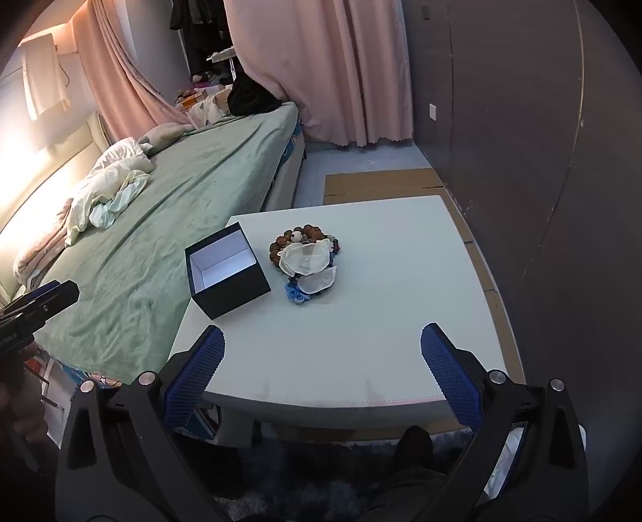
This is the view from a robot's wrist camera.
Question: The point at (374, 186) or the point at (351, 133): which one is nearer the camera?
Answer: point at (374, 186)

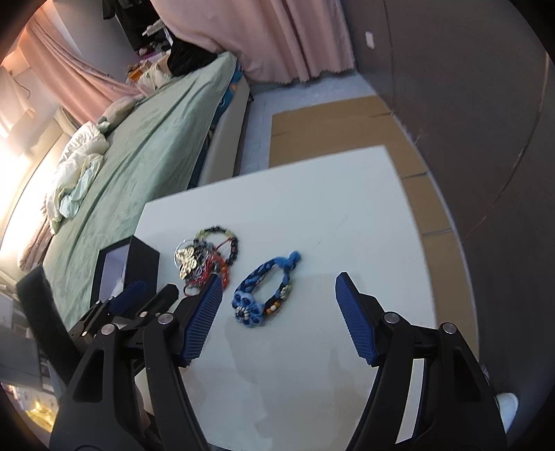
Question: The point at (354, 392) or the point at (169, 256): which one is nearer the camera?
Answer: point at (354, 392)

